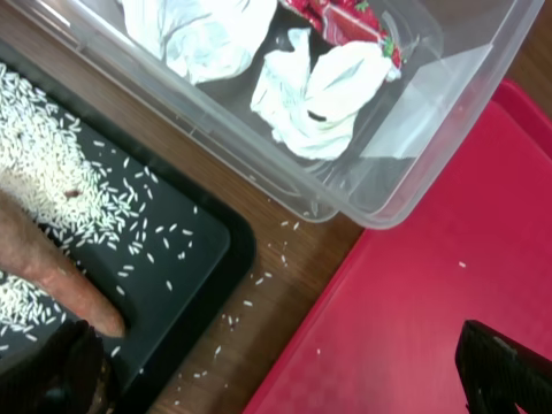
Need depth of the red wrapper at (342,17) from the camera.
A) 56 centimeters
B) 26 centimeters

B)

What is the depth value of the brown stick at (20,253)?
A) 44 centimeters
B) 21 centimeters

B)

Determine whether pixel (423,75) is located at a distance greater than 32 centimeters from the camera.
A) Yes
B) No

B)

distance from camera to pixel (31,83)?
A) 44 centimeters
B) 12 centimeters
C) 84 centimeters
D) 23 centimeters

D)

Checking: how far is pixel (59,238) from my camera right now?
A) 11 centimeters
B) 24 centimeters
C) 52 centimeters

B)

